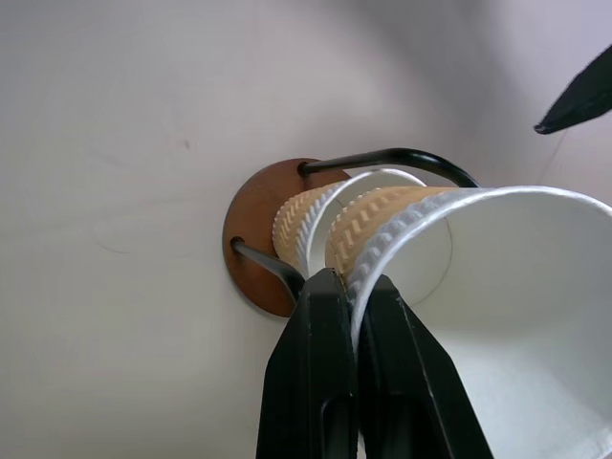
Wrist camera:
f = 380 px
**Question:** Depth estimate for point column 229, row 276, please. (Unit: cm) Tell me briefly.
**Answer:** From the viewpoint of this photo, point column 229, row 276 is 27.0 cm away.

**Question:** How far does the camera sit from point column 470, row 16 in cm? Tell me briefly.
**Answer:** Relative to the camera, point column 470, row 16 sits at a depth of 33.0 cm.

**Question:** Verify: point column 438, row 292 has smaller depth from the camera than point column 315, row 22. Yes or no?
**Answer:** Yes

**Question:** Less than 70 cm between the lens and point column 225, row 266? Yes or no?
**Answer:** Yes

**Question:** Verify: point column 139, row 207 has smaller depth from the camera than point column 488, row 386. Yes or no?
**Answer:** No

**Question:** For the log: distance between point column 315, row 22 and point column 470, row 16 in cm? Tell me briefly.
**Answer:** Point column 315, row 22 and point column 470, row 16 sit about 15.4 cm from each other.

